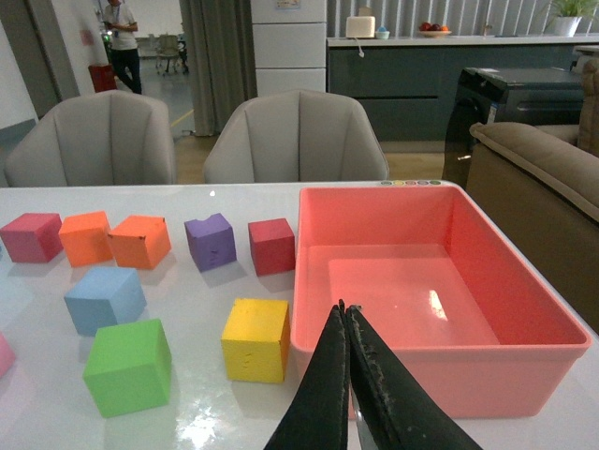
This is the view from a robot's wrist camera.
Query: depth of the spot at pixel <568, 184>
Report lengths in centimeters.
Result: Approximately 108.2cm.
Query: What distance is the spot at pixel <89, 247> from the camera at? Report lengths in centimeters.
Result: Approximately 57.9cm.
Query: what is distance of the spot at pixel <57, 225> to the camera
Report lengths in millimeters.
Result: Approximately 612mm.
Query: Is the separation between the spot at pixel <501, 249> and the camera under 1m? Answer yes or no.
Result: Yes.
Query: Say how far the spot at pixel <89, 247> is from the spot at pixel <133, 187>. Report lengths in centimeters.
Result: Approximately 32.0cm.
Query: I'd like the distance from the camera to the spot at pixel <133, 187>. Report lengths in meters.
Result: Approximately 0.867m.
